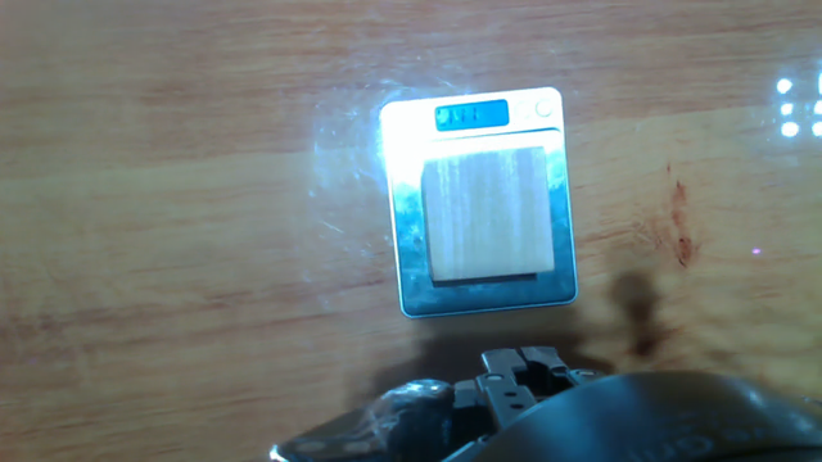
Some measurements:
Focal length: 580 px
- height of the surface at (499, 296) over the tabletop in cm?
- Its height is 1.6cm.
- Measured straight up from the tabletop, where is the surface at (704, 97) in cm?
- It's 0.0cm up.
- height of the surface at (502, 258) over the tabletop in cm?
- It's 7.4cm up.
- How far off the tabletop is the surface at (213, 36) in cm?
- It's 0.0cm up.
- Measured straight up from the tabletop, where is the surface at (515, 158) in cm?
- It's 7.2cm up.
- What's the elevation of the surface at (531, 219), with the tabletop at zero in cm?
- It's 7.3cm up.
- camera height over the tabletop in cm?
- The camera is at 35.3cm.
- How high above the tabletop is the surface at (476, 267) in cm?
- Its height is 7.4cm.
